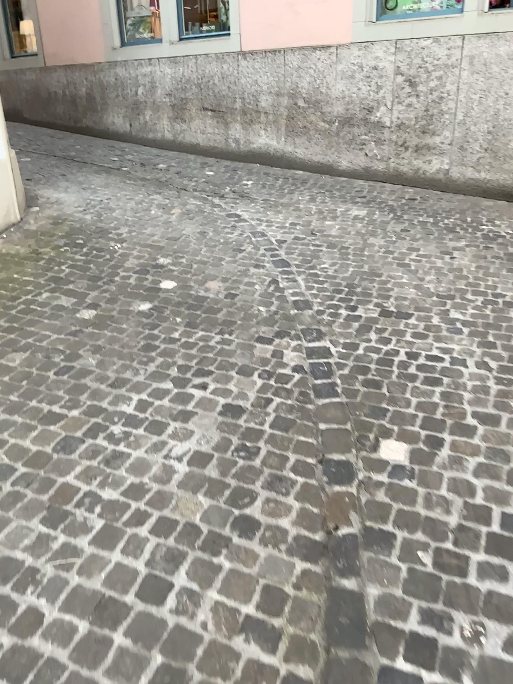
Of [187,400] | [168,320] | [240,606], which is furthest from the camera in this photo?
[168,320]

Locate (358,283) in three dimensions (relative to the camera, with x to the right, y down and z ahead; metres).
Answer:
(0.63, -0.31, 3.47)

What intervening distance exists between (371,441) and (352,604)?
0.70 metres

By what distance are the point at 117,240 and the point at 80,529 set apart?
2753mm

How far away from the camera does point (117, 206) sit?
4875 millimetres

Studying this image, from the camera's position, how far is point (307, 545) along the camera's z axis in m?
1.73

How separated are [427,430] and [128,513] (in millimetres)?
1140

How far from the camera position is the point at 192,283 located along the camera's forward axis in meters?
3.50

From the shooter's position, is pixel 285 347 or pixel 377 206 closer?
pixel 285 347

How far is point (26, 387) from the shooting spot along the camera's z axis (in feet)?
8.25

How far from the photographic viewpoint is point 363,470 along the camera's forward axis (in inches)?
79.0

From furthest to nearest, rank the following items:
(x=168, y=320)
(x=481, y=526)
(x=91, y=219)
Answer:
(x=91, y=219)
(x=168, y=320)
(x=481, y=526)

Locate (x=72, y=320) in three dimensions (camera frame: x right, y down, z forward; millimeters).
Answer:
(-992, -75, 3078)

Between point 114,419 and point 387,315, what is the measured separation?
1563 mm

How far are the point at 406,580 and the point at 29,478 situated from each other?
4.26ft

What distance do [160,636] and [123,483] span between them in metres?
0.60

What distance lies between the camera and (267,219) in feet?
15.2

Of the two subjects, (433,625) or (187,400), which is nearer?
(433,625)

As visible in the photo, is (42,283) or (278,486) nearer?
(278,486)

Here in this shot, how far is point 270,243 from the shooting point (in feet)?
13.6

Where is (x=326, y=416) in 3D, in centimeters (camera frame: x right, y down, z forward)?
(28, 33, 229)

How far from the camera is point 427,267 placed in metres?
3.66

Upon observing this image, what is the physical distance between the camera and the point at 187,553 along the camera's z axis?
5.60 ft
